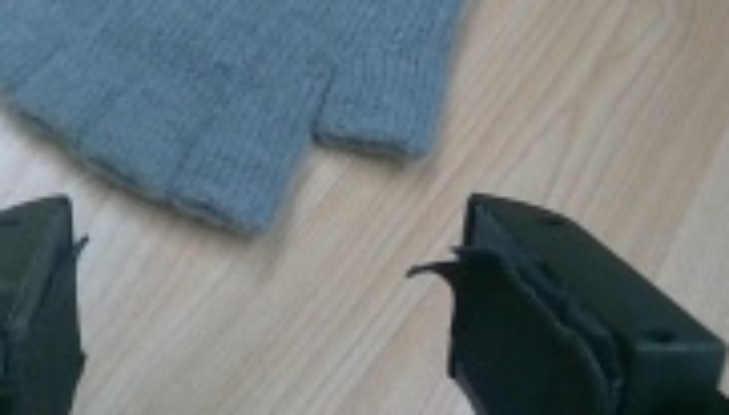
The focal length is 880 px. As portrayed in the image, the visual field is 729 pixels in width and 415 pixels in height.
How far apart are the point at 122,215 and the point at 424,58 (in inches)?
3.58

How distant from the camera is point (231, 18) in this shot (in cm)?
22.9

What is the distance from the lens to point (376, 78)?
0.765ft

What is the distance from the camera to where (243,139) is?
211mm

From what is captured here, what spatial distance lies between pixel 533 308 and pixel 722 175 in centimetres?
17.9

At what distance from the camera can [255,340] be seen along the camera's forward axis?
0.639 ft

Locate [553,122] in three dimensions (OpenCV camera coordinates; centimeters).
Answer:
(4.9, -2.2, 24.8)

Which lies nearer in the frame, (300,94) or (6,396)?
(6,396)

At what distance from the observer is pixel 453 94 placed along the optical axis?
0.244 m

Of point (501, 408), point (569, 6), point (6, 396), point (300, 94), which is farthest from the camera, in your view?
point (569, 6)

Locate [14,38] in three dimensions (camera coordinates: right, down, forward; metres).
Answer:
(-0.086, -0.042, 0.208)

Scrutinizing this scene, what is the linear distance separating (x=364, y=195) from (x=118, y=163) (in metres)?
0.061

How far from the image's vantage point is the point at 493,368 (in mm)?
102

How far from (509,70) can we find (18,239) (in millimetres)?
181

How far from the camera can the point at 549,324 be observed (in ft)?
0.296

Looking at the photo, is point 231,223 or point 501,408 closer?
point 501,408

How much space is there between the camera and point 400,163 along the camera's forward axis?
9.01 inches

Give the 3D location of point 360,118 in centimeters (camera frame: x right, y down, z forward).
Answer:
(-0.2, -2.2, 22.6)

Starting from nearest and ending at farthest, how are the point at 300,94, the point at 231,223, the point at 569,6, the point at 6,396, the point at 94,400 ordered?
the point at 6,396 → the point at 94,400 → the point at 231,223 → the point at 300,94 → the point at 569,6

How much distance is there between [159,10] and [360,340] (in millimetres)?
99

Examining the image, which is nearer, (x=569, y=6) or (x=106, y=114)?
(x=106, y=114)

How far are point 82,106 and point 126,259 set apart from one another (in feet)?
0.128

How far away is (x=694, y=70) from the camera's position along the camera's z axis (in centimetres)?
27.1
